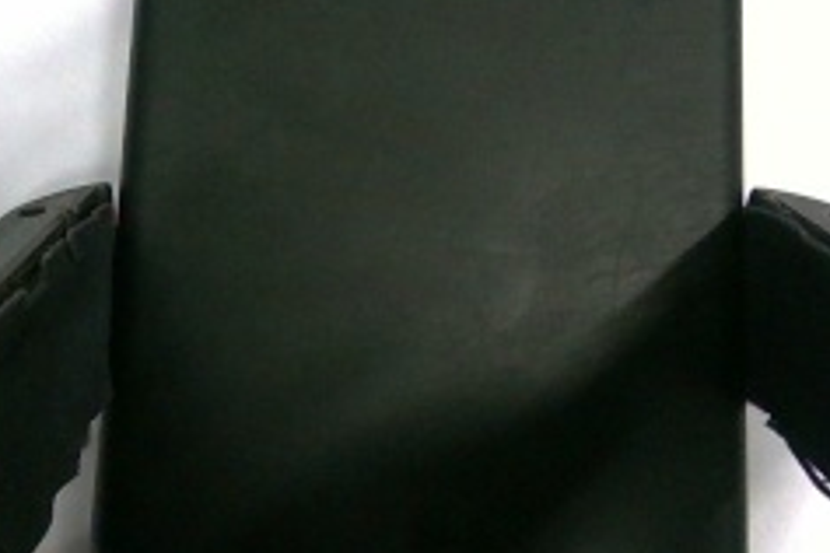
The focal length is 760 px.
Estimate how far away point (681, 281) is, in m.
0.09
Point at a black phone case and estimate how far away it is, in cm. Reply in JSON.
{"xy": [422, 435], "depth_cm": 8.9}
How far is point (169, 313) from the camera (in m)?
0.09
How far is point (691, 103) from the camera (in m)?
0.09
